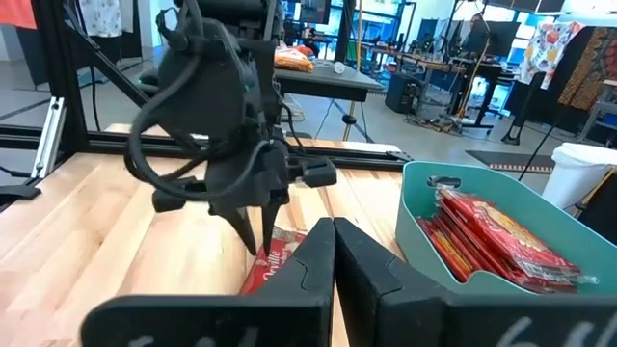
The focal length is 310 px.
what sideways move puts the gripper in line with the basket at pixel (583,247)? Use inches. Return JSON. Use signs: + is right.
Answer:
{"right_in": 12.3}
The red popcorn packet at pixel (285,239) — how much sideways and how much up or down to line up? Use inches. Return JSON. Positive means right and down.
Answer:
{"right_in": -1.6, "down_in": 7.4}
On the wrist camera, does the arm need to shift up or down to be pointed dead at the basket? Return JSON.
Answer:
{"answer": "down"}
How much approach distance remains between the fingertips and the red popcorn packet at pixel (285,239)? Use inches. Return JSON.
Answer:
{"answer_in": 11.4}
